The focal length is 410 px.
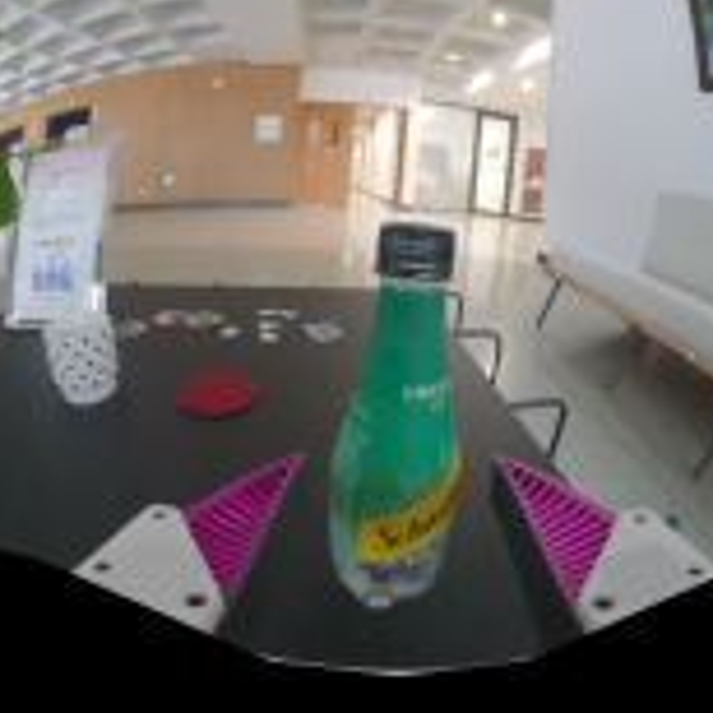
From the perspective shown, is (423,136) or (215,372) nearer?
(215,372)

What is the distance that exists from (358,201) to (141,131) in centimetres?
430.9

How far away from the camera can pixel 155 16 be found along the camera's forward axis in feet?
10.863

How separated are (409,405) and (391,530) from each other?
6.2cm

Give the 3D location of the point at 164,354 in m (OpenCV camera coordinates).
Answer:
(-0.263, 0.003, 0.510)

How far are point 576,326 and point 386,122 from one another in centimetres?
577.3

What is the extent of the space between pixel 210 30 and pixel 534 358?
6518 mm

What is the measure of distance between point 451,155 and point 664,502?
21.717 feet

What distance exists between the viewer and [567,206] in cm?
281.1

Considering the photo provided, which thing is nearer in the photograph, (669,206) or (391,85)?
(669,206)

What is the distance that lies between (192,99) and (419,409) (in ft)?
24.990

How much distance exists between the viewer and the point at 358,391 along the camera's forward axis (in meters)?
0.172

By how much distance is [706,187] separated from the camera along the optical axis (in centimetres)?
133.4

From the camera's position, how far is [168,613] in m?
0.064

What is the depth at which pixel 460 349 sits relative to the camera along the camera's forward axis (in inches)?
22.70

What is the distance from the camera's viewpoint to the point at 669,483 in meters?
0.743

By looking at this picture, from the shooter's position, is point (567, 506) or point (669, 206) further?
point (669, 206)

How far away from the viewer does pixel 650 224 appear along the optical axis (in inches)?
72.91

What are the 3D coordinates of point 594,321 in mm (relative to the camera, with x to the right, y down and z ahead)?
(1333, -168, 1993)

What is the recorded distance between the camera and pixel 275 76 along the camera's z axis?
18.590 feet

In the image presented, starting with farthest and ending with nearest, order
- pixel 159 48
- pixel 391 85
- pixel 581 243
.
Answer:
1. pixel 391 85
2. pixel 159 48
3. pixel 581 243

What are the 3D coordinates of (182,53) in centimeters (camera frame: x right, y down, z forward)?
(-307.4, -480.7, 477.2)

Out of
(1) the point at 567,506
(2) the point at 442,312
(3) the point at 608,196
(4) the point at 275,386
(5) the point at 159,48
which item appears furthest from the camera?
(5) the point at 159,48
